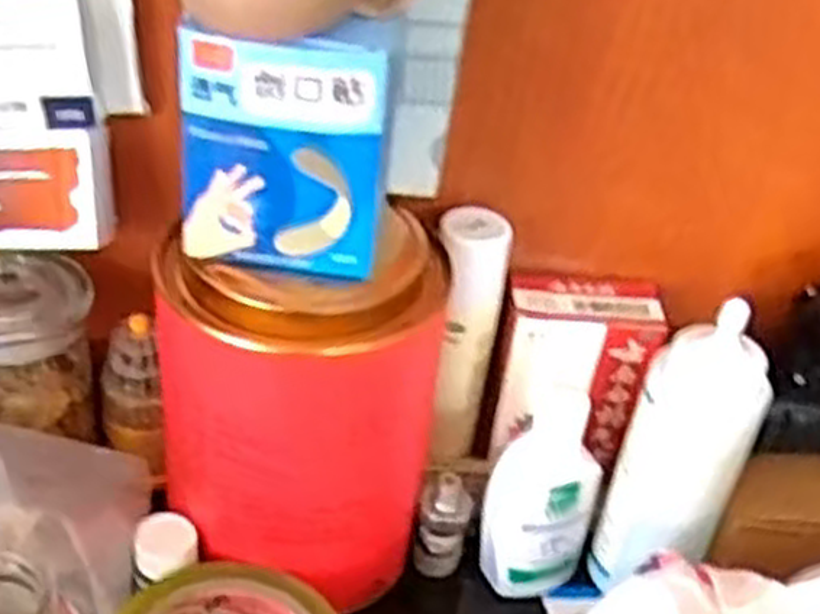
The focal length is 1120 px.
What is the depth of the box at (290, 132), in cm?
42.2
